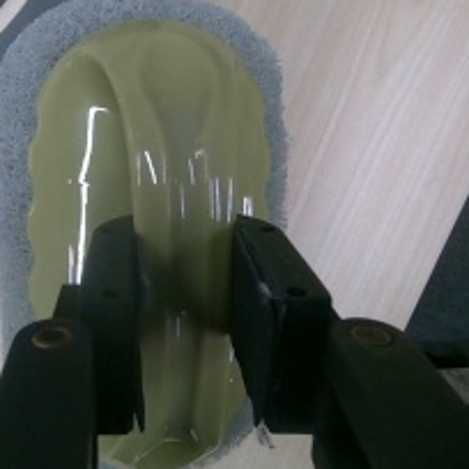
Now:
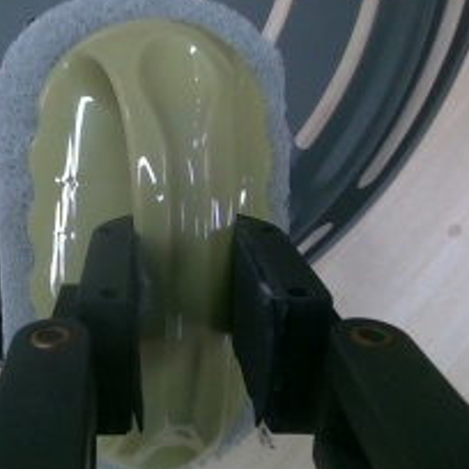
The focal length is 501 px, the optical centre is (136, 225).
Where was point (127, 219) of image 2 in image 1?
moved
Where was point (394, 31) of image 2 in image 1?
out of view
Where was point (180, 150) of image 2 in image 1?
moved
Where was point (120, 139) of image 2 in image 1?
moved
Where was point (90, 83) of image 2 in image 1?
moved
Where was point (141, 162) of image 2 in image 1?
moved
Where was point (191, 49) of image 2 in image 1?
moved
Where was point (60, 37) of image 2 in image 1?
moved
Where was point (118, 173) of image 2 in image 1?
moved
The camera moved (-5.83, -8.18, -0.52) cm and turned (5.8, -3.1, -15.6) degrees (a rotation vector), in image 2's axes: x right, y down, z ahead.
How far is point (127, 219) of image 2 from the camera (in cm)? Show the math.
In image 1: it moved, so can't triangulate
Depth by eye ≈ 10.4 cm
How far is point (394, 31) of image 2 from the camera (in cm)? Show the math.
In image 1: out of view, so can't triangulate
Depth by eye ≈ 23.6 cm
